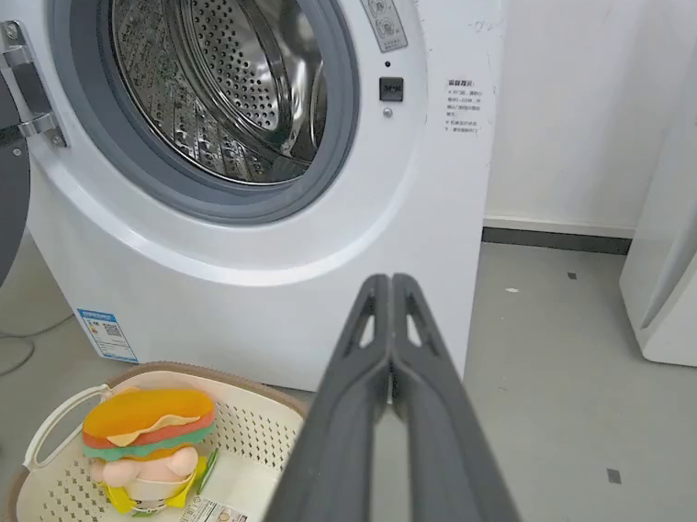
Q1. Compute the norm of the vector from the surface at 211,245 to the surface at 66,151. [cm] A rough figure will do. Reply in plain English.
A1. Around 21 centimeters, point to point.

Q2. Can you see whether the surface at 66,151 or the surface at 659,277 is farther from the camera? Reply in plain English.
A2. Looks like the surface at 659,277.

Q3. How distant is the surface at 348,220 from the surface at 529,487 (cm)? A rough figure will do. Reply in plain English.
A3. roughly 43 centimeters

